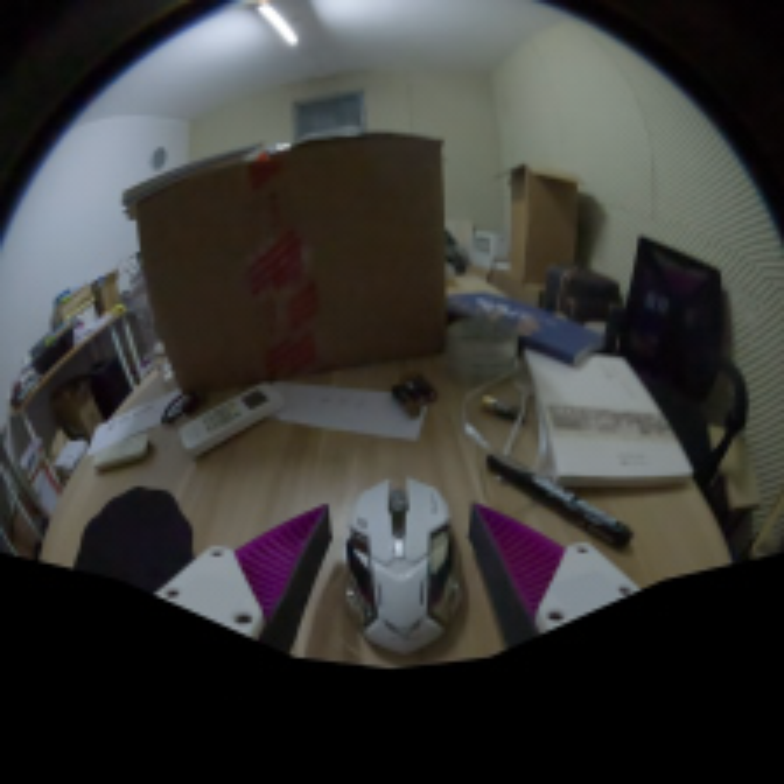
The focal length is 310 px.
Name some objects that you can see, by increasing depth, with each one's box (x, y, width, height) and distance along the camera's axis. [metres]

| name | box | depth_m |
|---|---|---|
| white computer mouse | [346, 480, 116, 174] | 0.138 |
| small black object | [486, 455, 148, 91] | 0.167 |
| white book | [525, 350, 168, 136] | 0.261 |
| white remote control | [178, 385, 106, 70] | 0.303 |
| cardboard box | [126, 133, 318, 259] | 0.334 |
| white paper sheet | [276, 382, 151, 59] | 0.343 |
| small black object | [392, 374, 46, 42] | 0.346 |
| small black object | [161, 392, 42, 32] | 0.357 |
| blue book | [448, 294, 158, 74] | 0.431 |
| cardboard box | [508, 164, 70, 120] | 1.474 |

